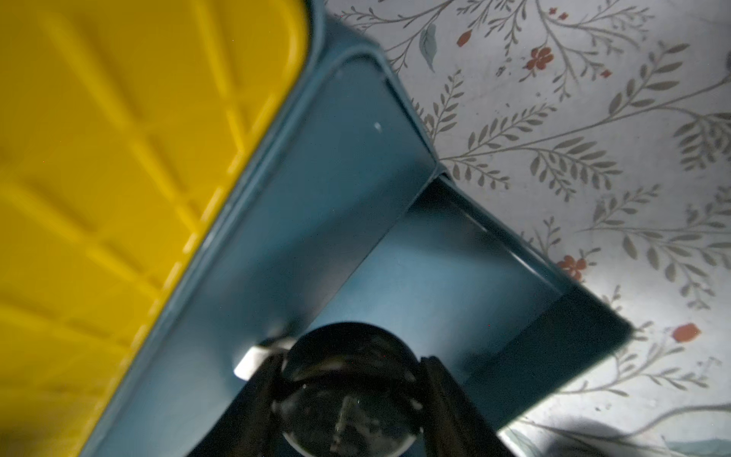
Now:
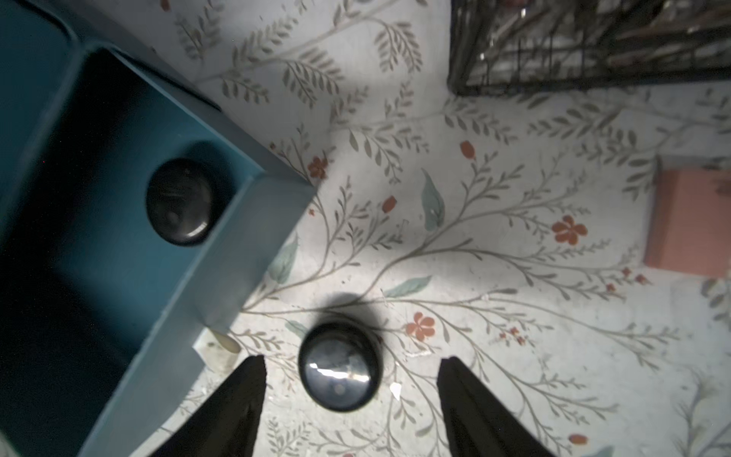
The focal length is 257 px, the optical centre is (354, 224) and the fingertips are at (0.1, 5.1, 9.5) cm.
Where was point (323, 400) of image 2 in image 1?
out of view
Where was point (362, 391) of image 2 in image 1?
out of view
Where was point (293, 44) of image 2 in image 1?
[548, 132]
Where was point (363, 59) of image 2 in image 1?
[653, 154]
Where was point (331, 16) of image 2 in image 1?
[605, 104]
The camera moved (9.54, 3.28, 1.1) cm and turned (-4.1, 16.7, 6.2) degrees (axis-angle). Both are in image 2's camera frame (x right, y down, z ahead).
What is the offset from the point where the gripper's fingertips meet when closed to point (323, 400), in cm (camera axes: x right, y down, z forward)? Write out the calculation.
Same point in image 1: out of view, so can't triangulate
Depth by eye: about 13.9 cm
Right of the camera: about -1.7 cm
Down from the camera: about 8.9 cm
Offset = (right, down, depth) - fingertips = (-1.7, 8.9, 13.9) - (0.1, 5.1, 9.5) = (-1.8, 3.8, 4.4) cm
Between the fingers? no
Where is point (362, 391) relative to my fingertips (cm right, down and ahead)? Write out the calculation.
Same point in image 1: out of view, so can't triangulate
Depth by eye: about 13.5 cm
Right of the camera: about 0.4 cm
Down from the camera: about 8.2 cm
Offset = (right, down, depth) - fingertips = (0.4, 8.2, 13.5) - (0.1, 5.1, 9.5) = (0.3, 3.1, 4.0) cm
Between the fingers? no
